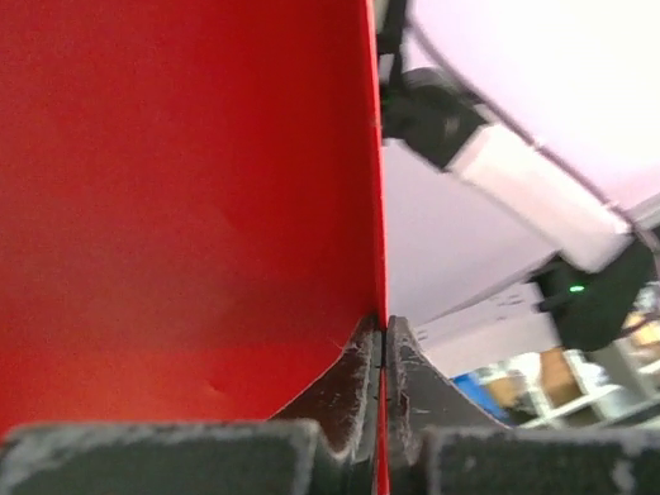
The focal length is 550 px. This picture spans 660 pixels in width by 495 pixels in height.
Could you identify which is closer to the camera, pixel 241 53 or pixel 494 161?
pixel 241 53

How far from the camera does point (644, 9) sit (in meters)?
0.70

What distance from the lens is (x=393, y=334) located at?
0.12 metres

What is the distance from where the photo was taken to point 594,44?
0.73 metres

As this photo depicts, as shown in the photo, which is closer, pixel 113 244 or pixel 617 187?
pixel 113 244

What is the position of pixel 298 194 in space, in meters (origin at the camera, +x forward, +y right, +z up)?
(0.145, -0.008, 0.014)

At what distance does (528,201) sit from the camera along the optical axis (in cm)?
45.6

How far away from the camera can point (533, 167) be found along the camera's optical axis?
1.456 ft

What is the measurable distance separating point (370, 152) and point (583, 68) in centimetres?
74.2

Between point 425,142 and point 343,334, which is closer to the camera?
point 343,334

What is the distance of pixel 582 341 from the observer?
497 mm

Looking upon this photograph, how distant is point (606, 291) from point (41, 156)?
46.3 cm

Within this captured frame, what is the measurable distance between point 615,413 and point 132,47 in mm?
4585

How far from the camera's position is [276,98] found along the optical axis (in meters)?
0.14

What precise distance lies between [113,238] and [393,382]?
0.10 meters

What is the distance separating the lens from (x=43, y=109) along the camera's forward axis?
143mm

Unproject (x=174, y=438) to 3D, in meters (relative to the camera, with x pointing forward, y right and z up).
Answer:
(0.034, -0.009, -0.012)

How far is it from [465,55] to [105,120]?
67.1 centimetres

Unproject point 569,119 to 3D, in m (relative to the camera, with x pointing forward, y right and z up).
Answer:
(0.795, 0.365, 0.195)

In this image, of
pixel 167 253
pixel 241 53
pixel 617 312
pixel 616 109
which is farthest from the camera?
pixel 616 109

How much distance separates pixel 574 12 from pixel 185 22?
722mm

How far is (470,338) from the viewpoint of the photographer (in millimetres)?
533

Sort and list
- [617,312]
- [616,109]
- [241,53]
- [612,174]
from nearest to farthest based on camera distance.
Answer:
[241,53] < [617,312] < [616,109] < [612,174]
